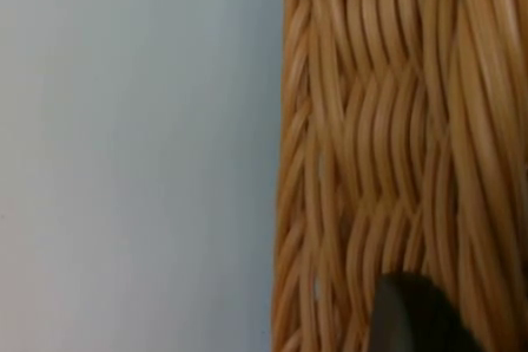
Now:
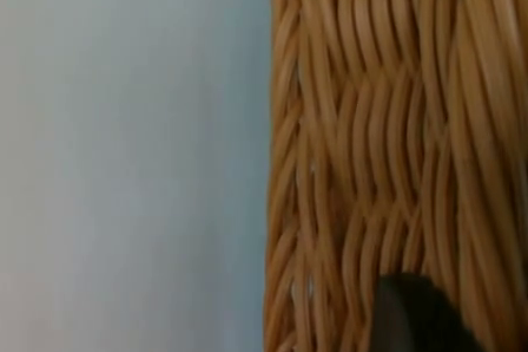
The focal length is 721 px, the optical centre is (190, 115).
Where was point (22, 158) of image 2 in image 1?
[59, 229]
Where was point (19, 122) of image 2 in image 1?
[56, 195]
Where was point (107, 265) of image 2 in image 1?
[136, 332]
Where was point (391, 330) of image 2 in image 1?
on the gripper
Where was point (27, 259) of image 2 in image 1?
[61, 325]
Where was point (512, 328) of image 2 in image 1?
on the gripper
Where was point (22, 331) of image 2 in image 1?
out of view
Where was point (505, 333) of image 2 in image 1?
on the gripper
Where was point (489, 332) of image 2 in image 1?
on the gripper
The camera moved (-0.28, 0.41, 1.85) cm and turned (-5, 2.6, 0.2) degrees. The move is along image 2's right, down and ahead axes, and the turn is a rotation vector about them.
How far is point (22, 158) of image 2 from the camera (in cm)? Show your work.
Same point in image 1: (59, 229)
Lens distortion: small
With the camera's turn undone = (59, 229) rotated by (5, -2.6, -0.2) degrees = (27, 166)
Shift in y = 166 - 158 = 8 px, too small to triangulate
Depth by eye ≈ 25.2 cm
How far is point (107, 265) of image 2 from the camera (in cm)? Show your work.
Same point in image 1: (136, 332)
Lens distortion: small
With the camera's turn undone = (136, 332) rotated by (5, -2.6, -0.2) degrees = (105, 266)
Shift in x = 105 - 107 = -2 px, too small to triangulate
Depth by eye ≈ 27.2 cm
